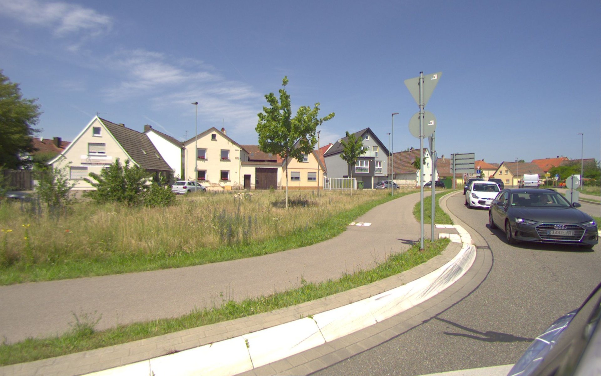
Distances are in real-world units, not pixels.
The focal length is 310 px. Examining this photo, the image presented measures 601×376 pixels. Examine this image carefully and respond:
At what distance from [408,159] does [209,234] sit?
60189mm

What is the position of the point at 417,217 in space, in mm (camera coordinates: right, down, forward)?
(5569, 1459, 14347)

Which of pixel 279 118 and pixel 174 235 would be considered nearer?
pixel 174 235

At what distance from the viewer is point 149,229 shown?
7.18 meters

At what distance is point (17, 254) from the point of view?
5.80 metres

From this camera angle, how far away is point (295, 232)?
9.31m

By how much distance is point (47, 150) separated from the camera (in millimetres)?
54850

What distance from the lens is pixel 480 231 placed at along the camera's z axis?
10.4 m

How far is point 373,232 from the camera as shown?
1024 centimetres

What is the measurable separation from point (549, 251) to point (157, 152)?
49.9 meters

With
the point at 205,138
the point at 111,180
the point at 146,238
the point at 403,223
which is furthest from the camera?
the point at 205,138

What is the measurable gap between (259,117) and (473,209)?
12754 mm

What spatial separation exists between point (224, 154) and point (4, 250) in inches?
1641

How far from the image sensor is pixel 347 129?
2809 centimetres

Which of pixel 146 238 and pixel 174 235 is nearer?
pixel 146 238

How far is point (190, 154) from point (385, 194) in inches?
977

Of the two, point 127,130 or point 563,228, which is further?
point 127,130

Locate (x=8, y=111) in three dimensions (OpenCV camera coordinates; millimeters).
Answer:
(-29135, -7114, 31417)

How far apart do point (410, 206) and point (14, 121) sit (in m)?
41.2

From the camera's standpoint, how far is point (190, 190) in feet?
94.3

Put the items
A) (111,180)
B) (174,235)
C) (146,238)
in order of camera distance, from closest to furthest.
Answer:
(146,238) < (174,235) < (111,180)

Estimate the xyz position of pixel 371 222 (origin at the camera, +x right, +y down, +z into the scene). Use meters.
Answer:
(3.05, 1.51, 12.67)

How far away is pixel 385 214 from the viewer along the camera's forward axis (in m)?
15.8
